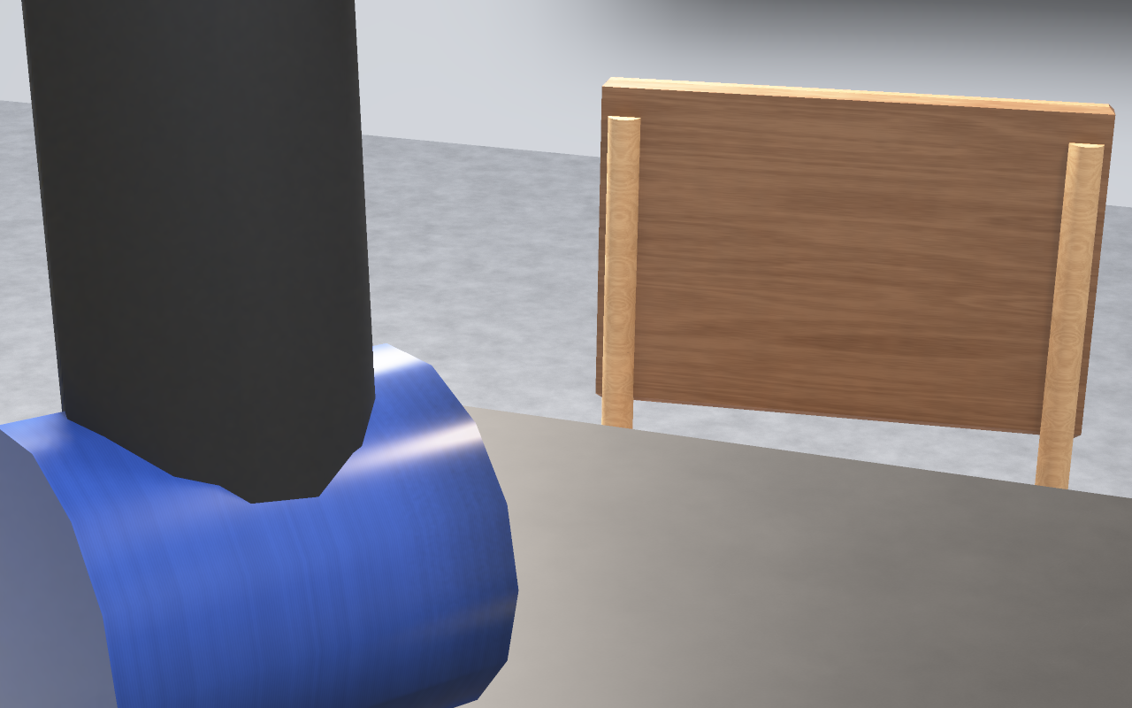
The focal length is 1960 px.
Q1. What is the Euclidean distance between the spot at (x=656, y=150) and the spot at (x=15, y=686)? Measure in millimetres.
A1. 1194 mm

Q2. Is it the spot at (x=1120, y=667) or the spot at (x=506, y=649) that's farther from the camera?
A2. the spot at (x=1120, y=667)

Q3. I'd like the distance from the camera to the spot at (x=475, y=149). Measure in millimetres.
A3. 5127 mm

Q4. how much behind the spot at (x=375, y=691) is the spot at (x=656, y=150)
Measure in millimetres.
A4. 1152 mm

